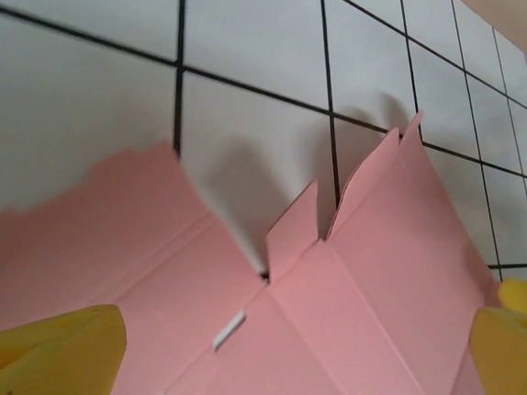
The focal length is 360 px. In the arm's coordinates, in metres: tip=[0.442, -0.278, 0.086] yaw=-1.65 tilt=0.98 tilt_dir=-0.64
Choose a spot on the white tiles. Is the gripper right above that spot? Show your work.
White tiles: pixel (258, 25)
Going straight down, the gripper lands at: (182, 318)
Offset right in the image ~ 0.026 m
Offset up in the image ~ 0.163 m
Image right, in the arm's axes = (cos(yaw), sin(yaw)) = (cos(-1.65), sin(-1.65)) = (-0.079, -0.997)
Image up, in the arm's axes = (-sin(yaw), cos(yaw)) = (0.997, -0.079)
Move = offset right * image right + offset up * image up = 0.026 * (-0.079, -0.997) + 0.163 * (0.997, -0.079) = (0.160, -0.039) m
Target = tip + move = (0.442, -0.278) + (0.160, -0.039) = (0.602, -0.317) m
Length of the move = sqrt(0.160**2 + (-0.039)**2) = 0.165 m
Lined up (within 0.02 m)? 0.165 >= 0.02, so no
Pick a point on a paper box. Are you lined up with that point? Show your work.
Paper box: pixel (367, 283)
Going straight down, the gripper lands at: (182, 318)
Offset right in the image ~ 0.114 m
Offset up in the image ~ 0.020 m
Image right, in the arm's axes = (cos(yaw), sin(yaw)) = (cos(-1.65), sin(-1.65)) = (-0.079, -0.997)
Image up, in the arm's axes = (-sin(yaw), cos(yaw)) = (0.997, -0.079)
Move = offset right * image right + offset up * image up = 0.114 * (-0.079, -0.997) + 0.020 * (0.997, -0.079) = (0.011, -0.115) m
Target = tip + move = (0.442, -0.278) + (0.011, -0.115) = (0.453, -0.393) m
Length of the move = sqrt(0.011**2 + (-0.115)**2) = 0.116 m
Lined up (within 0.02 m)? 0.116 >= 0.02, so no
